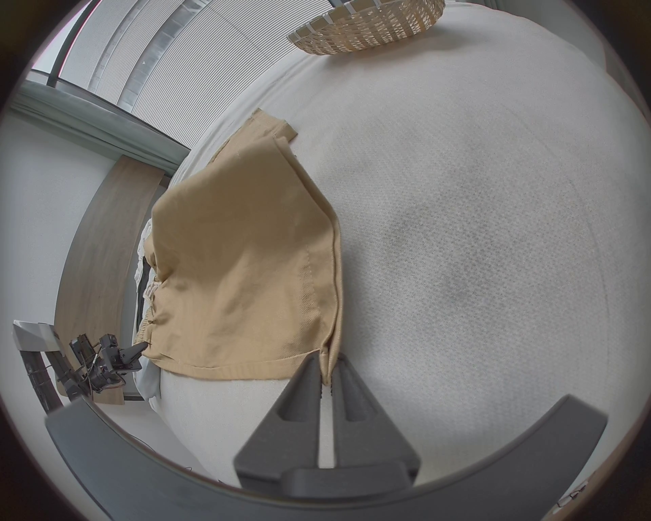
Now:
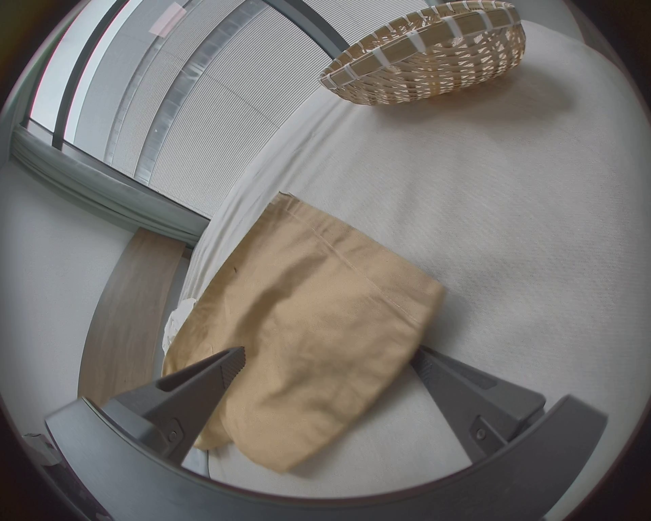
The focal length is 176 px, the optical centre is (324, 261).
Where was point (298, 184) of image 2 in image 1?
[264, 105]
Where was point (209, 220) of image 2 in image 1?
[189, 150]
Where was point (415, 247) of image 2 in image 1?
[299, 119]
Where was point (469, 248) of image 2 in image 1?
[318, 113]
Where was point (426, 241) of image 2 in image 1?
[304, 116]
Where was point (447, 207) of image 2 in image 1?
[320, 101]
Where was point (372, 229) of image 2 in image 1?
[287, 118]
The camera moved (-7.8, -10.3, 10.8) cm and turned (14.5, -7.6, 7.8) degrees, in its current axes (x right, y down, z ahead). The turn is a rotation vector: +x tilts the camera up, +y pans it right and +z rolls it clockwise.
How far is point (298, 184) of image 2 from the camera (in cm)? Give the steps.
In image 1: (264, 105)
Lens distortion: too large to triangulate
Depth: about 24.5 cm
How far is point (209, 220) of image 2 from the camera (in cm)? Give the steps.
In image 1: (189, 150)
Lens distortion: too large to triangulate
Depth: about 110.2 cm
